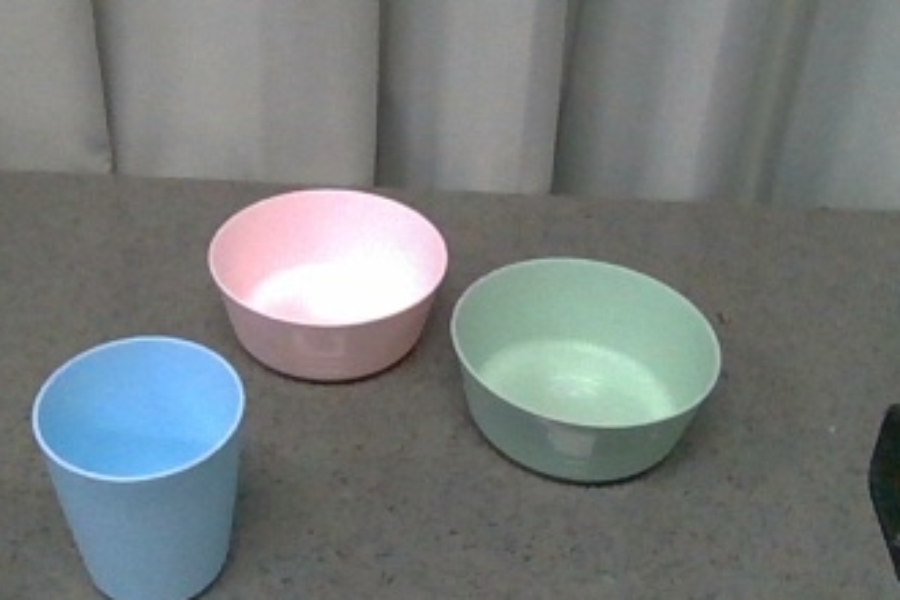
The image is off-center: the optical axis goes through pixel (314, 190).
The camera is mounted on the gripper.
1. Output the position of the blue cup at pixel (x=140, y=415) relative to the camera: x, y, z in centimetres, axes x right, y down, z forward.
[-7.0, 9.0, 43.3]
